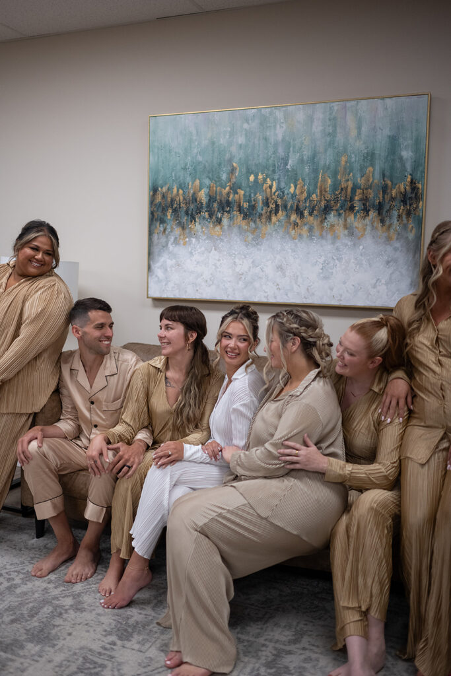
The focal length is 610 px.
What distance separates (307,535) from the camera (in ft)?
7.20

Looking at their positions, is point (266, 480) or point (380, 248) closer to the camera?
point (266, 480)

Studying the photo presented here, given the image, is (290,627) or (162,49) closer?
(290,627)

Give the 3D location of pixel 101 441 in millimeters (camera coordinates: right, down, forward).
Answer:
(-559, 465, 2725)

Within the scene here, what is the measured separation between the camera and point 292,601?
253cm

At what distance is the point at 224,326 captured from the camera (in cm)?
272

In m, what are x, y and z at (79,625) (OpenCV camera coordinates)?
(-0.56, 1.10, 2.32)

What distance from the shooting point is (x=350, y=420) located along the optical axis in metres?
2.52

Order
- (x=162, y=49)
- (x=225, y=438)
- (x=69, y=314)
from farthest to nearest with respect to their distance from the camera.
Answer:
1. (x=162, y=49)
2. (x=69, y=314)
3. (x=225, y=438)

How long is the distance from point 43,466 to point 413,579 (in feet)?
5.65

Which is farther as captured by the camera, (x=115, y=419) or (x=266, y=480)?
(x=115, y=419)

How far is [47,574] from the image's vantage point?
2721 millimetres

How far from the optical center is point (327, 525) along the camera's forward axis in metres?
2.23

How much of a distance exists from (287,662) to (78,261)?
291 centimetres

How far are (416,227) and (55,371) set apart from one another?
208 cm

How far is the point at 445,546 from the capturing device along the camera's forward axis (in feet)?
6.81

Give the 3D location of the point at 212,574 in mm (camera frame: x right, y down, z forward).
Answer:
(-46, 817, 2096)

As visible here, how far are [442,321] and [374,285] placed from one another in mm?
1003

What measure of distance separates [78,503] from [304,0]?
301 cm

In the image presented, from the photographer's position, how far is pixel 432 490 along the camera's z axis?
7.29 ft

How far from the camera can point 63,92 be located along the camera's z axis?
411cm

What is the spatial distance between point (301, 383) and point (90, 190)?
95.8 inches

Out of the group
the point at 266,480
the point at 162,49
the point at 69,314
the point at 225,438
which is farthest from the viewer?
the point at 162,49
